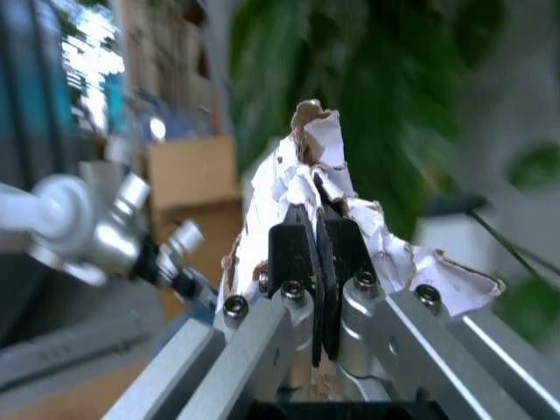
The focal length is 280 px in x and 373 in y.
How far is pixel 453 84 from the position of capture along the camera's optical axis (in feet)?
1.11

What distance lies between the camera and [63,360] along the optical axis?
948 mm

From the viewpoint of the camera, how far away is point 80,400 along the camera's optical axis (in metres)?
0.90

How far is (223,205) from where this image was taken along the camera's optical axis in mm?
999

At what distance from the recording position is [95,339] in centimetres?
99.2

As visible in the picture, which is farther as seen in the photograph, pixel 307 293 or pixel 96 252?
pixel 96 252

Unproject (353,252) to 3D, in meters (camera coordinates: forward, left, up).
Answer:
(0.102, -0.027, -0.011)

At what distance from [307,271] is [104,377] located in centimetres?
116.4

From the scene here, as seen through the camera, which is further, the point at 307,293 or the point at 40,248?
the point at 40,248

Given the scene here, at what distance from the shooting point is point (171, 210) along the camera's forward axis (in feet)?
3.12

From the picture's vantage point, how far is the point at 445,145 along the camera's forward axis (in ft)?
1.08

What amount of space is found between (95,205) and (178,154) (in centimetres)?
53.9

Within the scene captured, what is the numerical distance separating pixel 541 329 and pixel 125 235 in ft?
1.92

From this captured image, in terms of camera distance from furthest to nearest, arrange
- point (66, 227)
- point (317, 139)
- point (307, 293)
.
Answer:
1. point (66, 227)
2. point (317, 139)
3. point (307, 293)

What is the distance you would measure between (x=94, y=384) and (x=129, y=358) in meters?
0.12

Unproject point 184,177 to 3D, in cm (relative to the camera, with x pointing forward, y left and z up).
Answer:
(95.3, 32.1, 8.9)

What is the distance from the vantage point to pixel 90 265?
45.5 cm

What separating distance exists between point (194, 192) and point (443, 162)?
0.79 metres

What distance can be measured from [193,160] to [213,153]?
69 millimetres

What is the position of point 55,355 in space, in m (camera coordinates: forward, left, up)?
(0.938, 0.756, -0.364)

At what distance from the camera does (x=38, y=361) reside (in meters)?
0.92

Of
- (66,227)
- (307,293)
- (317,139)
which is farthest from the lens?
(66,227)

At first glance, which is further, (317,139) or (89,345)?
(89,345)
